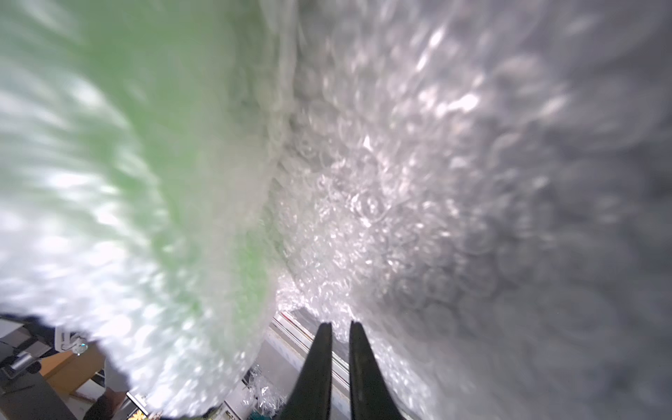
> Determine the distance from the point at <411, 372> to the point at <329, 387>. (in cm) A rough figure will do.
Best guess: 6 cm.
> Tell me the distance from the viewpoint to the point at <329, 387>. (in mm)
Depth: 70 mm.
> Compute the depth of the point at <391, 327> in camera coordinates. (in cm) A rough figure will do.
The camera is 10 cm from the point at <391, 327>.
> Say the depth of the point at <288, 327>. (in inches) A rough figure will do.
Its depth is about 9 in.
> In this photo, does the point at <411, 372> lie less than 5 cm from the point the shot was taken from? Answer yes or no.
no
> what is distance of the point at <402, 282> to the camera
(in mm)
It's roughly 84 mm from the lens.
